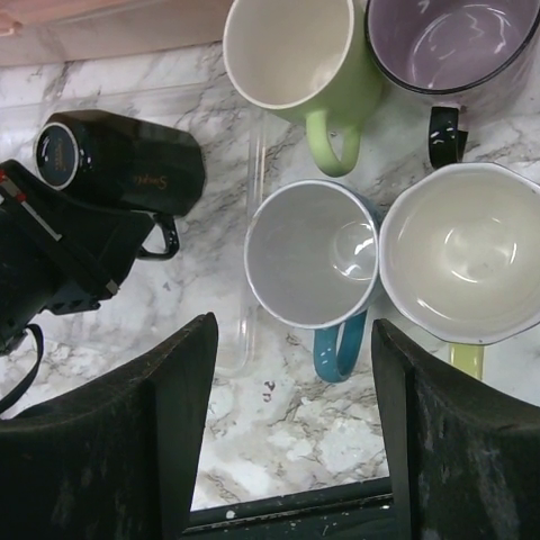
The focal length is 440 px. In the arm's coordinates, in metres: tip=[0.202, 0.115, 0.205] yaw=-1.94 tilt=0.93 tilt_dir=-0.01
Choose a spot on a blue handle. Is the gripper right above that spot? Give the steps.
Blue handle: at (334, 366)
Going straight down, the gripper lands at: (416, 293)
Offset right in the image ~ -0.030 m
Offset up in the image ~ -0.037 m
Image right, in the arm's axes = (cos(yaw), sin(yaw)) = (cos(-1.94), sin(-1.94)) = (-0.361, -0.933)
Image up, in the arm's axes = (-sin(yaw), cos(yaw)) = (0.933, -0.361)
Move = offset right * image right + offset up * image up = -0.030 * (-0.361, -0.933) + (-0.037) * (0.933, -0.361) = (-0.024, 0.041) m
Goal = tip + move = (0.202, 0.115) + (-0.024, 0.041) = (0.178, 0.156) m
Distance to move = sqrt((-0.024)**2 + 0.041**2) = 0.048 m
Lined up (within 0.02 m)? 0.048 >= 0.02, so no
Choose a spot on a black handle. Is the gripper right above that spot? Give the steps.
Black handle: at (447, 141)
Going straight down, the gripper lands at: (416, 293)
Offset right in the image ~ 0.034 m
Offset up in the image ~ 0.086 m
Image right, in the arm's axes = (cos(yaw), sin(yaw)) = (cos(-1.94), sin(-1.94)) = (-0.361, -0.933)
Image up, in the arm's axes = (-sin(yaw), cos(yaw)) = (0.933, -0.361)
Move = offset right * image right + offset up * image up = 0.034 * (-0.361, -0.933) + 0.086 * (0.933, -0.361) = (0.068, -0.063) m
Goal = tip + move = (0.202, 0.115) + (0.068, -0.063) = (0.270, 0.052) m
Distance to move = sqrt(0.068**2 + (-0.063)**2) = 0.093 m
Lined up (within 0.02 m)? 0.093 >= 0.02, so no
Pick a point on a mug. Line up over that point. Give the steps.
Mug: at (297, 61)
Going straight down, the gripper lands at: (416, 293)
Offset right in the image ~ -0.056 m
Offset up in the image ~ 0.150 m
Image right, in the arm's axes = (cos(yaw), sin(yaw)) = (cos(-1.94), sin(-1.94)) = (-0.361, -0.933)
Image up, in the arm's axes = (-sin(yaw), cos(yaw)) = (0.933, -0.361)
Move = offset right * image right + offset up * image up = -0.056 * (-0.361, -0.933) + 0.150 * (0.933, -0.361) = (0.160, -0.002) m
Goal = tip + move = (0.202, 0.115) + (0.160, -0.002) = (0.362, 0.113) m
Distance to move = sqrt(0.160**2 + (-0.002)**2) = 0.160 m
Already lined up (within 0.02 m)? 0.160 >= 0.02, so no
